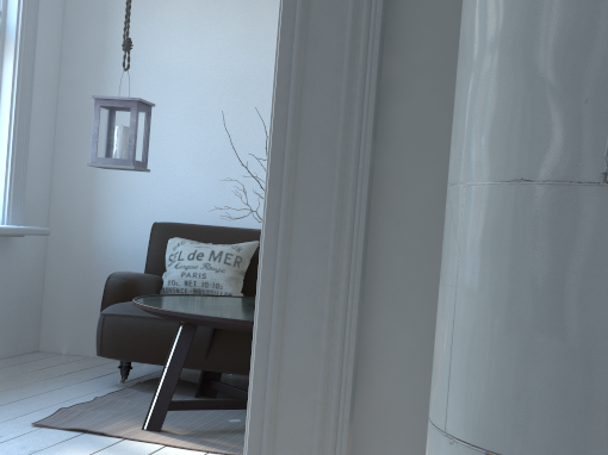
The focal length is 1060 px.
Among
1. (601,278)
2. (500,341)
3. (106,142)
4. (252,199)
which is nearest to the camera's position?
(601,278)

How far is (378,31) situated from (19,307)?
15.3 ft

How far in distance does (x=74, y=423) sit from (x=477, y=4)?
3.29 m

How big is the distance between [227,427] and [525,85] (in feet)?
11.2

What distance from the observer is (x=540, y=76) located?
121cm

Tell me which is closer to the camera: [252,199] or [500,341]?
[500,341]

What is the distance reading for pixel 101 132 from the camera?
473cm

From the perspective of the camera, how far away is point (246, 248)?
5.60m

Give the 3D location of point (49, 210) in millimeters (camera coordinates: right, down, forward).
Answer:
(-1522, -103, 6270)

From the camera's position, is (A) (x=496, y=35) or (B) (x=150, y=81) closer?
(A) (x=496, y=35)

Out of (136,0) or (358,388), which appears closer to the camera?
(358,388)

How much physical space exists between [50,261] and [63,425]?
2246mm

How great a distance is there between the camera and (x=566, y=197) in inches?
46.1

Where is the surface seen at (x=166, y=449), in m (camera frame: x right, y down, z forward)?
(-0.52, 0.83, 3.93)

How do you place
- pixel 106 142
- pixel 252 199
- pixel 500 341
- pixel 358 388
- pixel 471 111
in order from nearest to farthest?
1. pixel 500 341
2. pixel 471 111
3. pixel 358 388
4. pixel 106 142
5. pixel 252 199

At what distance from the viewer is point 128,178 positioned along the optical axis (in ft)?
20.2

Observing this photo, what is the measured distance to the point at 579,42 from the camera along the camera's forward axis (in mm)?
1170

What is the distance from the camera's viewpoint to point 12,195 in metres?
5.70

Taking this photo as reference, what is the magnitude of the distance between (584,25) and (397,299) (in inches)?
28.6

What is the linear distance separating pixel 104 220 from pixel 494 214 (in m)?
5.13

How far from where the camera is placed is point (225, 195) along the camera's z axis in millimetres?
6020

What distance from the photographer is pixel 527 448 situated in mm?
1188

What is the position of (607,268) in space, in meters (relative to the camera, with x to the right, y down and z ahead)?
(0.32, 0.04, 1.13)
